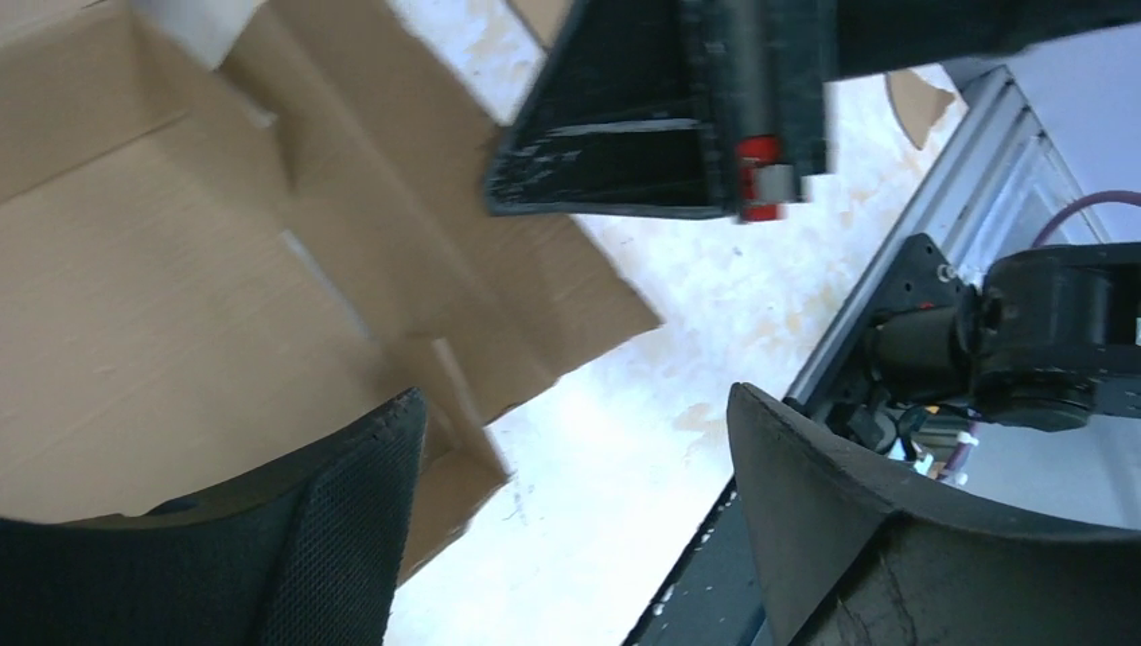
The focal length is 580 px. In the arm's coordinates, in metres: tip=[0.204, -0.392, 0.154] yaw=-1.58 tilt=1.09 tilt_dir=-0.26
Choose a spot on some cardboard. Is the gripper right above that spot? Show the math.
Cardboard: at (263, 269)
Where the gripper would land: (471, 408)
Gap right in the picture ~ -0.085 m
Gap up in the picture ~ 0.057 m
Picture right, in the arm's axes = (cos(yaw), sin(yaw)) = (cos(-1.58), sin(-1.58)) = (-0.009, -1.000)
Picture up, in the arm's axes = (-sin(yaw), cos(yaw)) = (1.000, -0.009)
Move = gap right * picture right + gap up * picture up = -0.085 * (-0.009, -1.000) + 0.057 * (1.000, -0.009) = (0.058, 0.084) m
New position = tip + move = (0.204, -0.392) + (0.058, 0.084) = (0.262, -0.308) m
Length of the move = sqrt(0.058**2 + 0.084**2) = 0.102 m
Lined up (within 0.02 m)? 0.102 >= 0.02, so no
